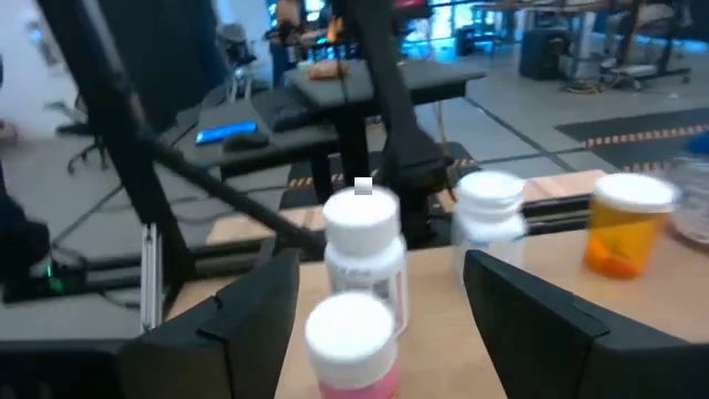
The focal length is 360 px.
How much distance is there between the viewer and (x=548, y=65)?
4564 millimetres

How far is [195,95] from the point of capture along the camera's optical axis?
447.6cm

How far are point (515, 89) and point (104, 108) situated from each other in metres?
4.786

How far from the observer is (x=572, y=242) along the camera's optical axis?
30.1 centimetres

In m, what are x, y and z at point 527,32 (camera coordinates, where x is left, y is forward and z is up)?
(-2.309, 4.648, 2.221)

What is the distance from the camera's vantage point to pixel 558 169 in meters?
2.515

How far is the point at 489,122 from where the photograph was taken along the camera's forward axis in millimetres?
3517

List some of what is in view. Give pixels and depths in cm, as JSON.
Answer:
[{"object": "pink bottle", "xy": [353, 339], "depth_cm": 14.7}, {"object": "orange bottle", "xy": [626, 226], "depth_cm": 23.7}]

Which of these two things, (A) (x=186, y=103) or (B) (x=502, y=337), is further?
(A) (x=186, y=103)

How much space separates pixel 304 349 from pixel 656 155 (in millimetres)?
3197

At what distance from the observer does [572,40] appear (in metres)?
4.430

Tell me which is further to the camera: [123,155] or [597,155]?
[597,155]

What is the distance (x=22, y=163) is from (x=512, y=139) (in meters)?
5.173

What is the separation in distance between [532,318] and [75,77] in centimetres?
49.8

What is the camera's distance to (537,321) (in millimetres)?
71

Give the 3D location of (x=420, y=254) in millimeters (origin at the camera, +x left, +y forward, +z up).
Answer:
(-59, 308, -44)

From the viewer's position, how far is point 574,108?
3559 mm

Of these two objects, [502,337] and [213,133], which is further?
[213,133]
